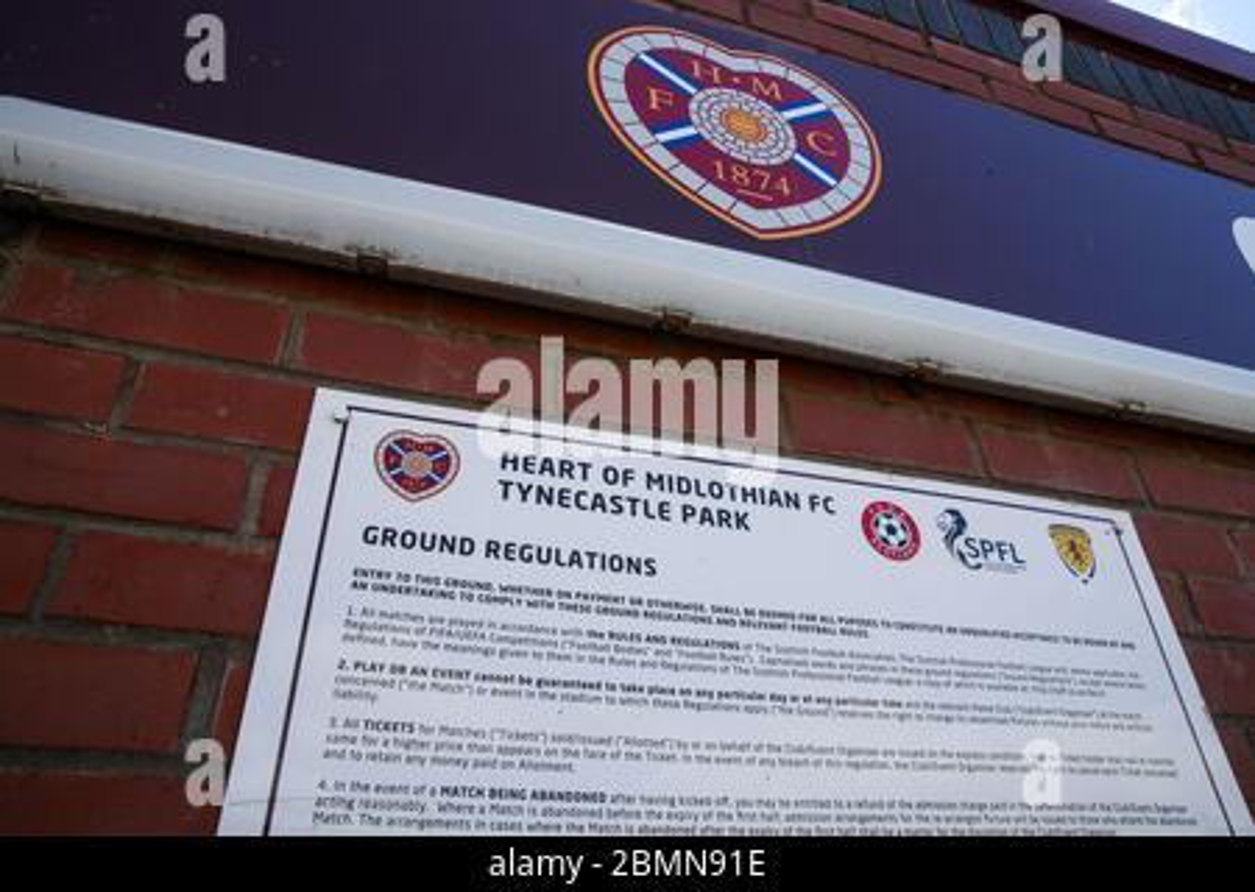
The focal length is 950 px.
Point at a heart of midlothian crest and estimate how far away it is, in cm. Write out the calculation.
Position in the image: (737, 132)
Edges: (589, 57), (871, 199)
Size in pixels = sqrt((871 - 589)**2 + (199 - 57)**2) = 316 px
True size ~ 32.0 cm
Distance = focal length * true size / size in pixels = 950 * 32.0 / 316 = 96.2 cm
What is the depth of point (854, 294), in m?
0.86
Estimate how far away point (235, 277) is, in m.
0.75
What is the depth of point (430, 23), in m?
0.90
